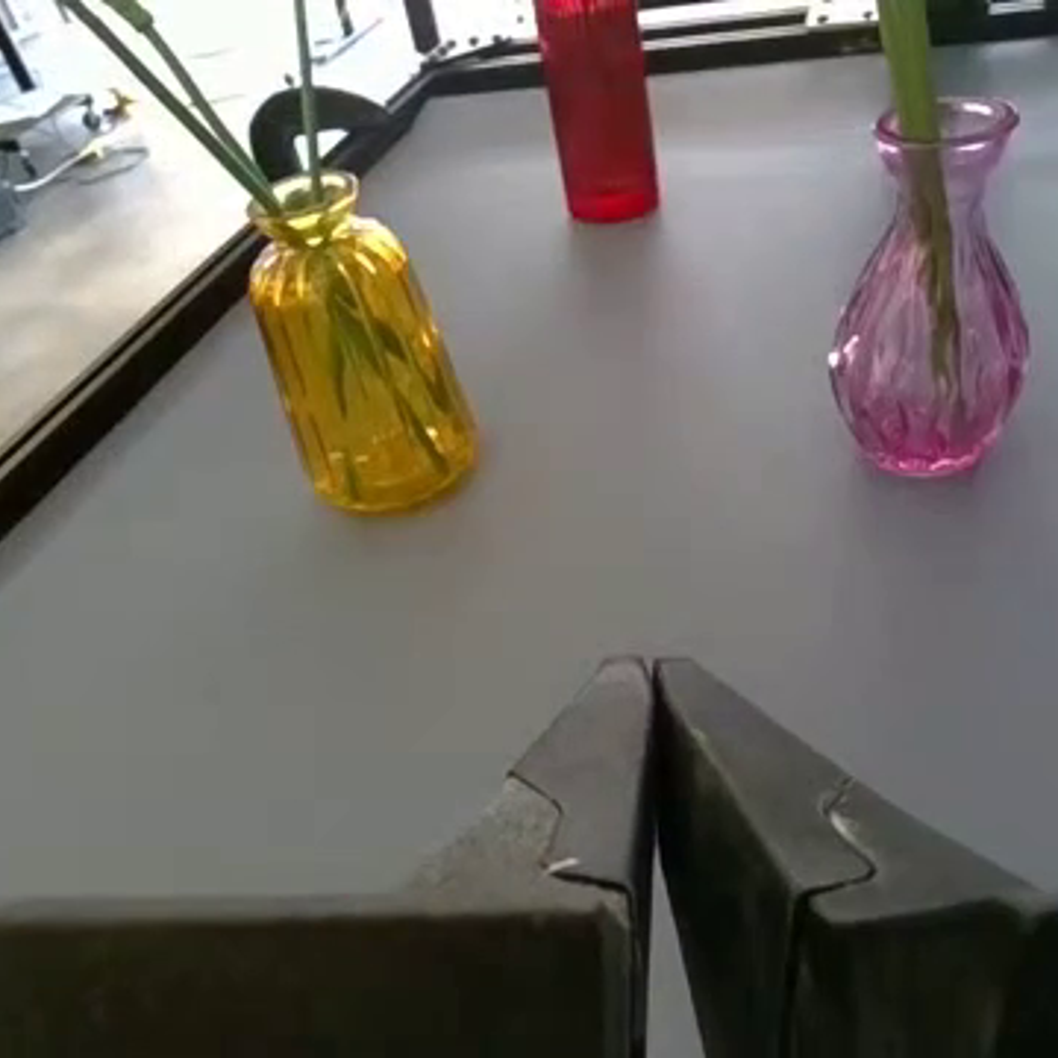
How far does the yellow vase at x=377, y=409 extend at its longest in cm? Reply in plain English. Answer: About 11.6 cm, I think.
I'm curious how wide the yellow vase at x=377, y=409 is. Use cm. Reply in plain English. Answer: I'd say 5.7 cm.
